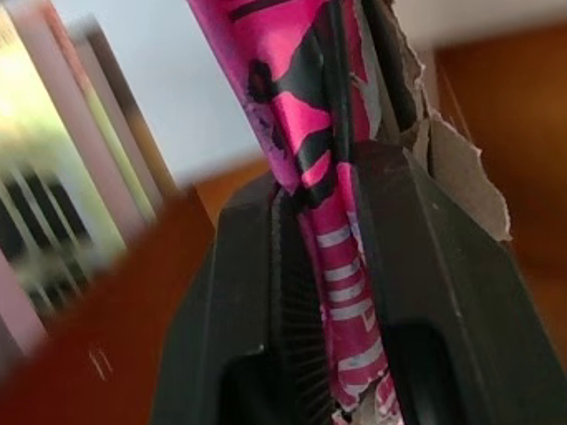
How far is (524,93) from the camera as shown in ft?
1.089

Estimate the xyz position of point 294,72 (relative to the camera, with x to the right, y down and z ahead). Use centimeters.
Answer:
(0.1, -1.8, 8.3)

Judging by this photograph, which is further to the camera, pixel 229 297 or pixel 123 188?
pixel 123 188

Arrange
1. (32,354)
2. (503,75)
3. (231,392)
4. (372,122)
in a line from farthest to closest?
(503,75) → (32,354) → (372,122) → (231,392)

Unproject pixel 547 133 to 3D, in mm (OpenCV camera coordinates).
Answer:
(134, -40, 330)

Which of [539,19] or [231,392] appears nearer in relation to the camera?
[231,392]

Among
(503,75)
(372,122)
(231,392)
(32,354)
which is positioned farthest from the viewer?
(503,75)

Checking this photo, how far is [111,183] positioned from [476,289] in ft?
0.821

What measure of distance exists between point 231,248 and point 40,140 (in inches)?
8.46

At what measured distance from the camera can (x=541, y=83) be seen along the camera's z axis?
32.2 cm

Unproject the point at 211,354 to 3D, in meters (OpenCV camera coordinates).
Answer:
(-0.007, 0.014, 0.068)

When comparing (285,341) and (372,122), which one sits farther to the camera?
(372,122)

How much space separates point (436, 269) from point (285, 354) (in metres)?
0.018

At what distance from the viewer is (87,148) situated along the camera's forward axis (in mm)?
290

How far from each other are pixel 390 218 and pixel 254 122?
0.073 ft

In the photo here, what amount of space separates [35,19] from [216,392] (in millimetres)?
237

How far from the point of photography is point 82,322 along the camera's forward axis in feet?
0.877

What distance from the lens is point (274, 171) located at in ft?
0.294

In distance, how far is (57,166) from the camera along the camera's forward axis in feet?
0.905

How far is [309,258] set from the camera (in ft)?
0.290

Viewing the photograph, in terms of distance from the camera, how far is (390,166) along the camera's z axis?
0.085 metres

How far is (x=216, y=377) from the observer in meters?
0.066
